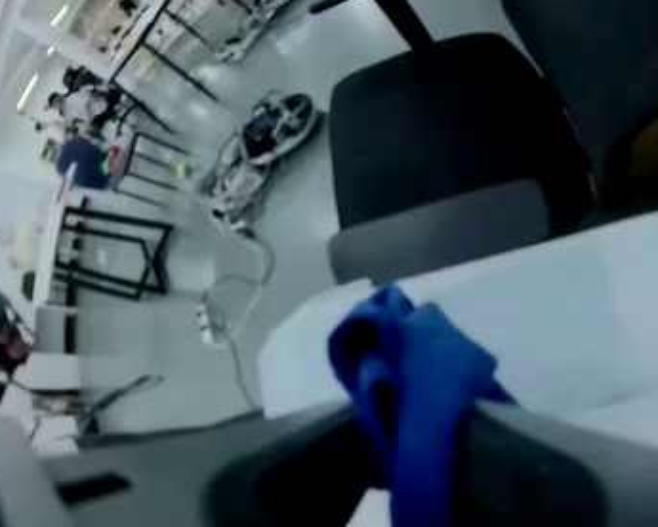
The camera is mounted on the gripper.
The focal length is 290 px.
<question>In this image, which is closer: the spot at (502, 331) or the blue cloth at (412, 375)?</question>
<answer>The blue cloth at (412, 375).</answer>
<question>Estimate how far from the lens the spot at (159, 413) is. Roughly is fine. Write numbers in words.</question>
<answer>One hundred sixty-eight centimetres.</answer>
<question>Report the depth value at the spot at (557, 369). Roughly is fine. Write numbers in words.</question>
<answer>Thirteen centimetres.</answer>
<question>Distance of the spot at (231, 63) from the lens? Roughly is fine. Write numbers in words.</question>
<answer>Two hundred five centimetres.</answer>
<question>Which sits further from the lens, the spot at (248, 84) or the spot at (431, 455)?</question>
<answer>The spot at (248, 84).</answer>
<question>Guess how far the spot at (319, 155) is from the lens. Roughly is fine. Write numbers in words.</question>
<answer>One hundred twenty-eight centimetres.</answer>
